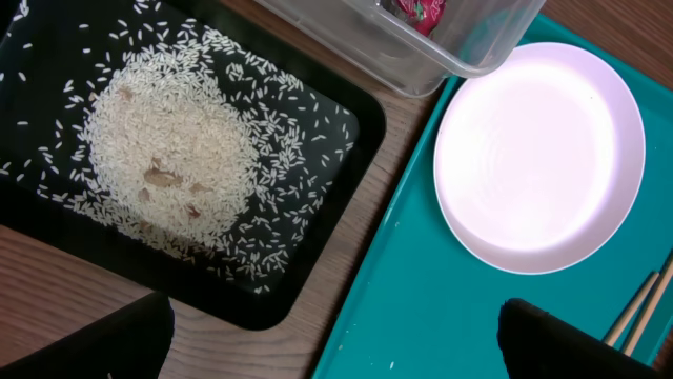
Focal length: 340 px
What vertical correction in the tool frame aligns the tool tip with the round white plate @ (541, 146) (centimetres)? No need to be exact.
down 2cm
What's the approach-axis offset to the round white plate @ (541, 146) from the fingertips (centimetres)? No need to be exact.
roughly 21cm
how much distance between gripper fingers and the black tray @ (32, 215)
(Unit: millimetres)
roughly 261mm
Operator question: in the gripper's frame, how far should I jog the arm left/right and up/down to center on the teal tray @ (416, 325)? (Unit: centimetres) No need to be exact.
right 7cm, down 17cm
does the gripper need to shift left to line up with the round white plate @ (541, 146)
nope
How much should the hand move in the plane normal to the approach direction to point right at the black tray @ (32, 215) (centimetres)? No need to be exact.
left 22cm, down 5cm
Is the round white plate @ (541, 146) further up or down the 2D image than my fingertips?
up
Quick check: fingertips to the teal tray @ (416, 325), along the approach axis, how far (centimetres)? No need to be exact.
roughly 15cm
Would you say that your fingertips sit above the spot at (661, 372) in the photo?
yep
